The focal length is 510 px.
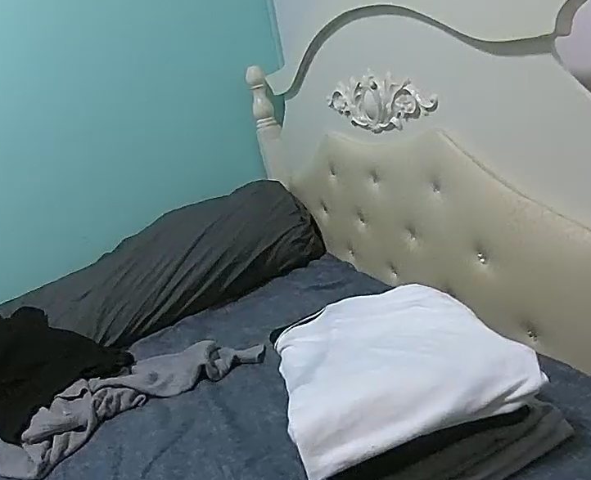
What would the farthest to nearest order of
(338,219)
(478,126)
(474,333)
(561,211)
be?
(338,219), (478,126), (561,211), (474,333)

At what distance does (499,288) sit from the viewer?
68.2cm

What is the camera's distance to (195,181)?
151.5 centimetres

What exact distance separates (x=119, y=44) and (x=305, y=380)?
1.234 meters

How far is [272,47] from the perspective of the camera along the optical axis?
1.496 m

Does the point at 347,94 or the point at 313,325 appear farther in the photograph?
the point at 347,94

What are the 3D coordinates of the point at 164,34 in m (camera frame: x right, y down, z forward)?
(-0.403, -0.619, 1.389)

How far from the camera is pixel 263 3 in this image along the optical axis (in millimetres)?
1449

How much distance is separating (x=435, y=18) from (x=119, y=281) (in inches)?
36.60

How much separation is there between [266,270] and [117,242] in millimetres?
526

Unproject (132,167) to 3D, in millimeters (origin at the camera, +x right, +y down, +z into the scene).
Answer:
(-483, -232, 1448)

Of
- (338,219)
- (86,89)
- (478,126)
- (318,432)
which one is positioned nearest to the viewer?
(318,432)

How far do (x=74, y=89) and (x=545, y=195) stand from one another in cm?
128.7

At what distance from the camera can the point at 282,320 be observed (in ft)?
3.514

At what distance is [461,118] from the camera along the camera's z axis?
26.77 inches

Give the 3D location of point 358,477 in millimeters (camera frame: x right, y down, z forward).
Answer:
(55, 222, 438)

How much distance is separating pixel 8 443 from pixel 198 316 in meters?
0.545

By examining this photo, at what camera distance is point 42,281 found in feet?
4.624

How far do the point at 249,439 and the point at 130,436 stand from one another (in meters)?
0.256

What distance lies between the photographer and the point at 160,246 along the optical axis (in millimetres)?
1257

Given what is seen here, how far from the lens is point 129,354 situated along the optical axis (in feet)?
3.502

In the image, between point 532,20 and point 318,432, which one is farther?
point 532,20

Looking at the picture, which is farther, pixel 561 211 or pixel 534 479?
pixel 561 211
